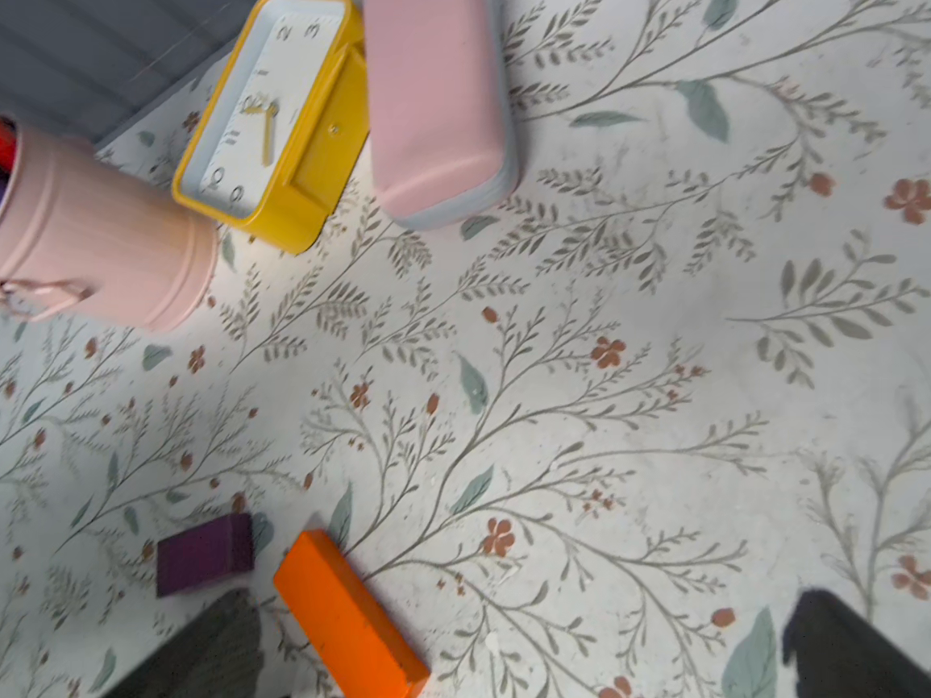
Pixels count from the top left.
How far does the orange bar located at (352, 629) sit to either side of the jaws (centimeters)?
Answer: Left 8.2 cm
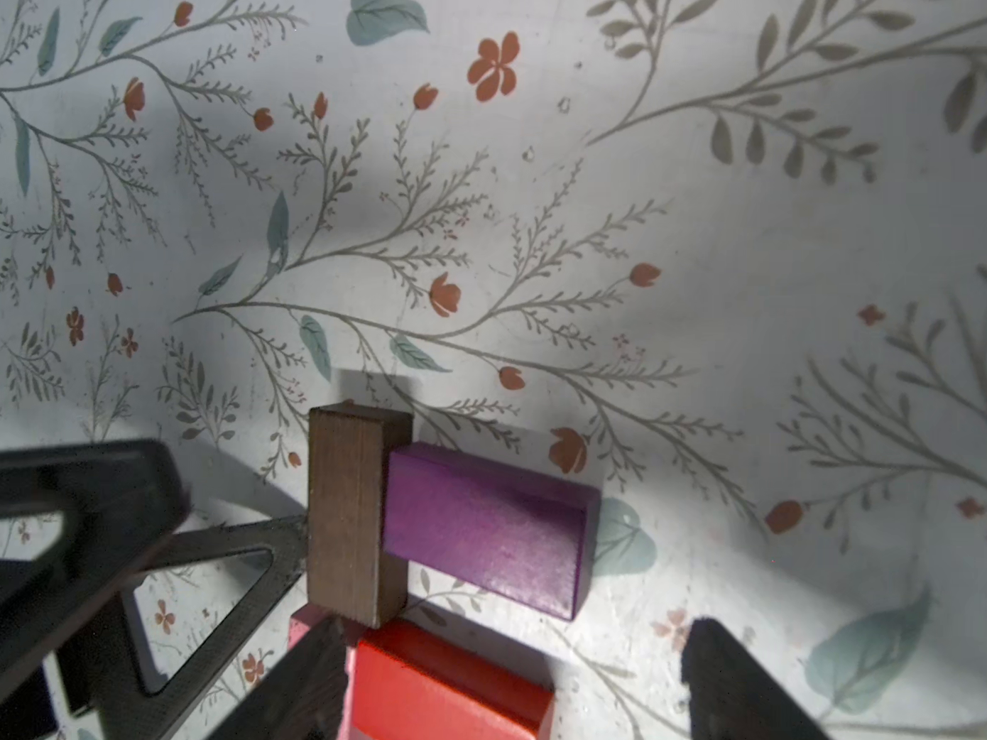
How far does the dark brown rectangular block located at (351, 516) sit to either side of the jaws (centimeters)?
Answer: Left 5.2 cm
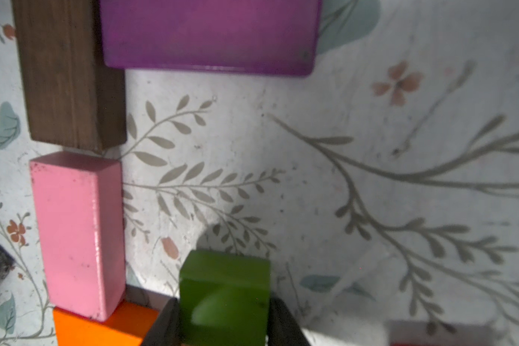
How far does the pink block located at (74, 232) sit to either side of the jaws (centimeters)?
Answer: Left 5.8 cm
